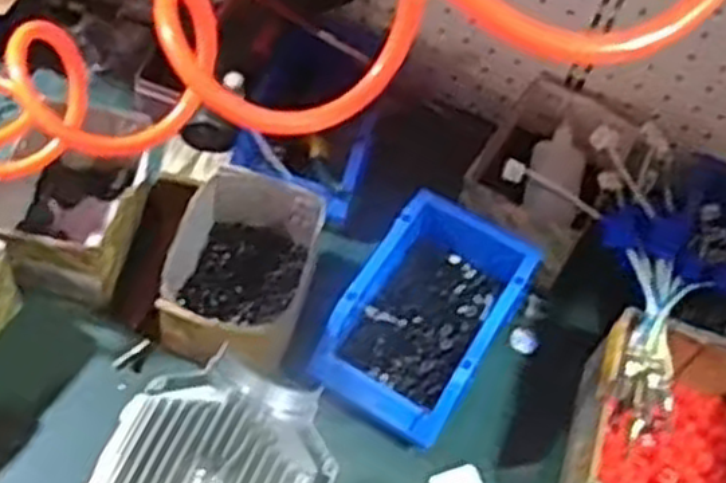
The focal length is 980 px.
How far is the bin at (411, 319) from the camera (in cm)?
80.0
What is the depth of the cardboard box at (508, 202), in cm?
85.7
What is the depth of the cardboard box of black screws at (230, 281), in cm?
82.1
